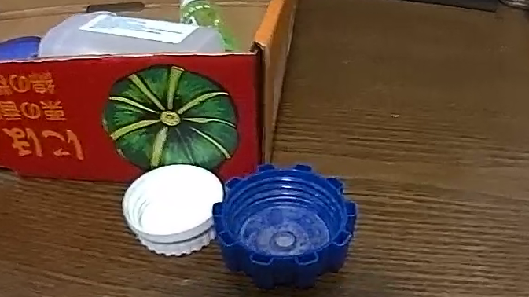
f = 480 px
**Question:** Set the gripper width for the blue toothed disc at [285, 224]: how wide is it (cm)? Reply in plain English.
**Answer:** To fit around the blue toothed disc at [285, 224], the fingers should spread 5.0 cm.

